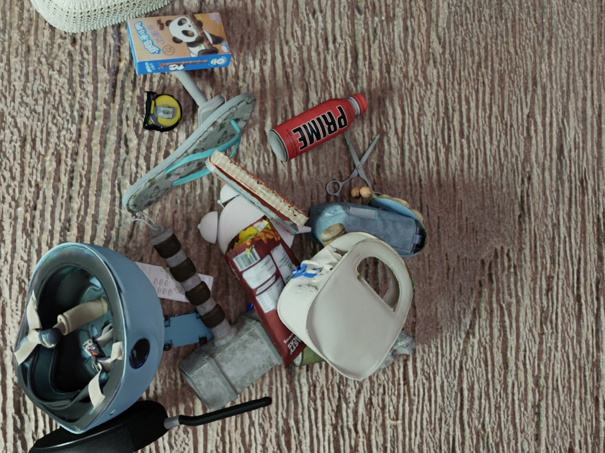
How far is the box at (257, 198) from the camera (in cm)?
88.3
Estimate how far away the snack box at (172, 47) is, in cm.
91.9
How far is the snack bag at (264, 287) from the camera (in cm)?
88.9
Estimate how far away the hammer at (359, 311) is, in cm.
96.0
